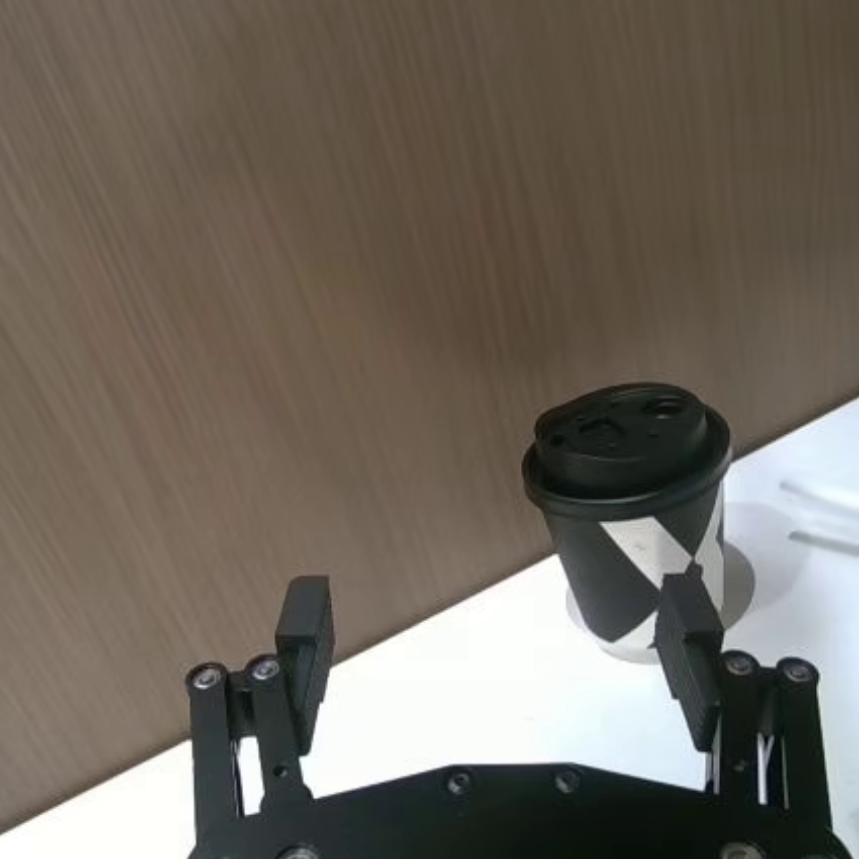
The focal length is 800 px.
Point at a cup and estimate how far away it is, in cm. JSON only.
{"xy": [623, 463], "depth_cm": 30.9}
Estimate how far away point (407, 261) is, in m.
0.370
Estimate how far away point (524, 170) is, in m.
0.380
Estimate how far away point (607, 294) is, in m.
0.421
